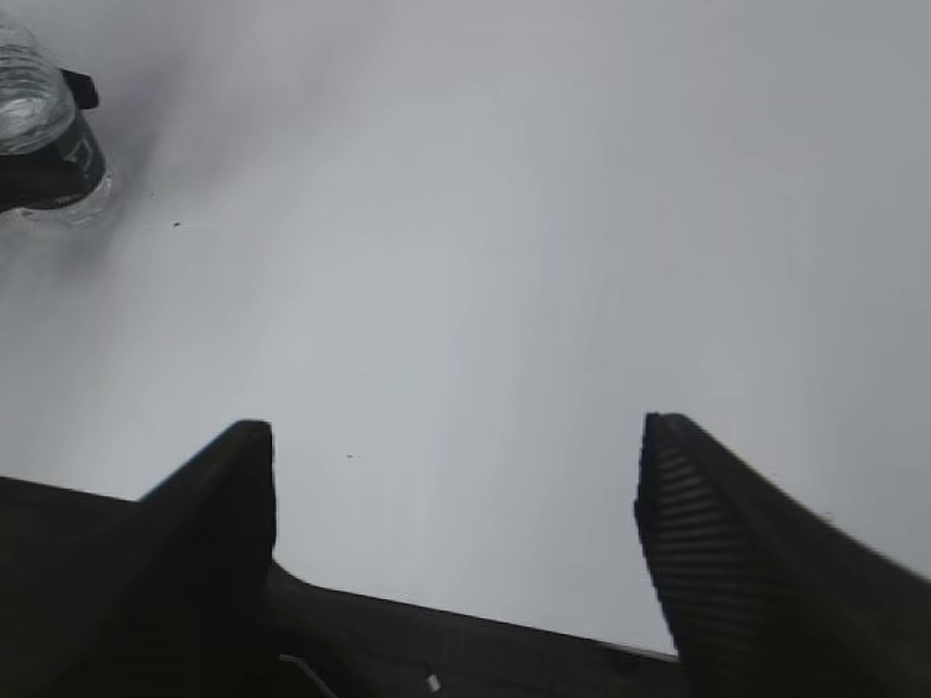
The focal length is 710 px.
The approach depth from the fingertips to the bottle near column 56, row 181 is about 11 inches.
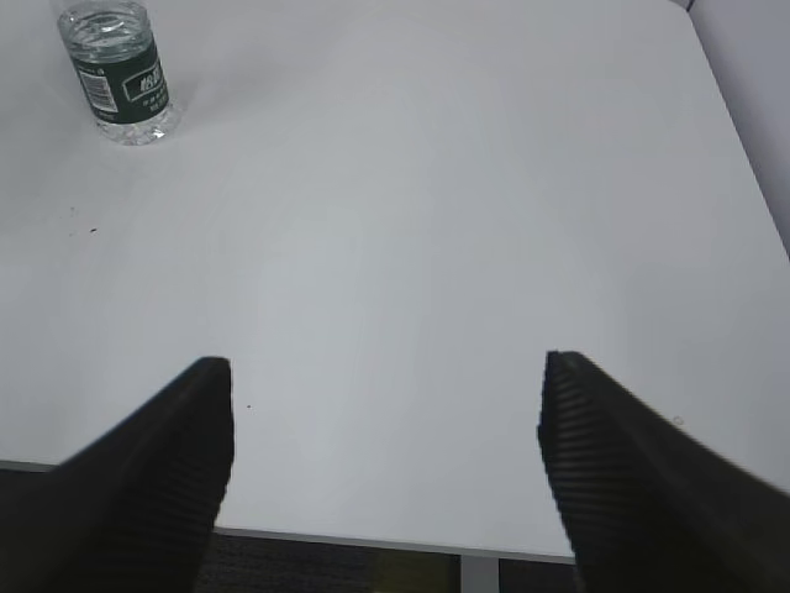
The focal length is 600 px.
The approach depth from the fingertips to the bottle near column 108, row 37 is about 14 inches.
